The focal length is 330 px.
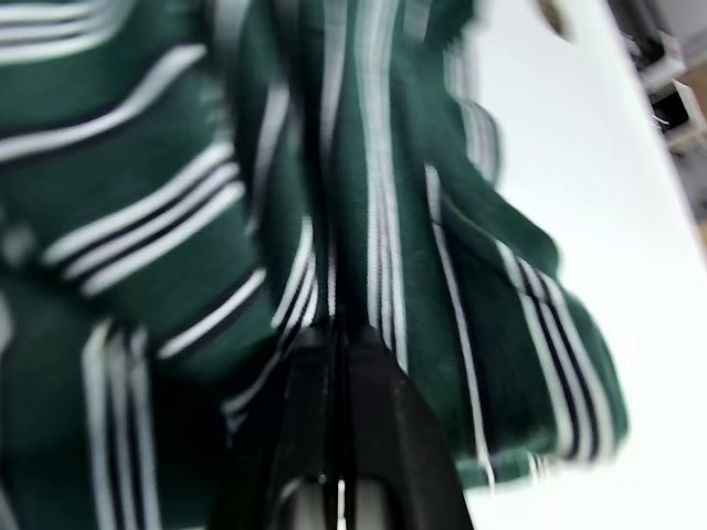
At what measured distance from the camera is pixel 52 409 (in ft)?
0.281

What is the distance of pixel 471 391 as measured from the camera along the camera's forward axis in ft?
0.318

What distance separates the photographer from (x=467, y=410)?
0.095 metres

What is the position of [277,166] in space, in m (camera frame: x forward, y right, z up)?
(0.092, -0.021, 0.032)

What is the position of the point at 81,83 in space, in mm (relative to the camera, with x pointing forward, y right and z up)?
(90, -74, 54)

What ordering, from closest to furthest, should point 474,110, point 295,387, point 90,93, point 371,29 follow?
1. point 295,387
2. point 90,93
3. point 371,29
4. point 474,110

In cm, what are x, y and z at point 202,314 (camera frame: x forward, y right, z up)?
(8.5, -3.8, -0.8)

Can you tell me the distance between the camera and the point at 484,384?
0.098m

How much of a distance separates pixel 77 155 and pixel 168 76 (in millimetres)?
33

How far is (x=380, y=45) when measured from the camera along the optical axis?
130mm

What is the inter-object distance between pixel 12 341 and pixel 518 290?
135mm

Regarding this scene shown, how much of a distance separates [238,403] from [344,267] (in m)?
0.045

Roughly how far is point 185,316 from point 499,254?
9.4 cm

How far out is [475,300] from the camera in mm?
105

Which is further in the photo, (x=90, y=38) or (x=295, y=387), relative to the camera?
(x=90, y=38)

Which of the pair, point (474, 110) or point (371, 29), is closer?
point (371, 29)

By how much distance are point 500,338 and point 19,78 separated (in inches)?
5.86

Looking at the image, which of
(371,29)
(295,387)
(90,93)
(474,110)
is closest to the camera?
(295,387)

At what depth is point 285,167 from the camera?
9.2 centimetres

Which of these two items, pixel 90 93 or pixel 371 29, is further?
pixel 371 29

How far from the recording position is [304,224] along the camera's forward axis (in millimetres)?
92

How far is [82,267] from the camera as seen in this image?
8.6 cm

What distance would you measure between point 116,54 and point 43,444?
0.348 feet
